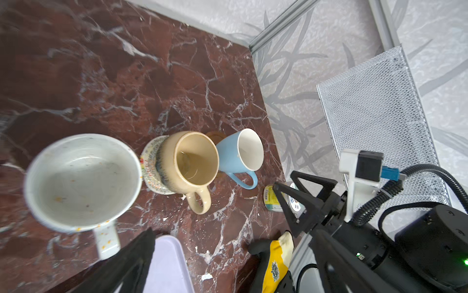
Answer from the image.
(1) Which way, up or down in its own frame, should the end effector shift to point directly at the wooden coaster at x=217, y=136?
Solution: down
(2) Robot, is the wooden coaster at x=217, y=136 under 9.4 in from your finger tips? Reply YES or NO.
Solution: NO
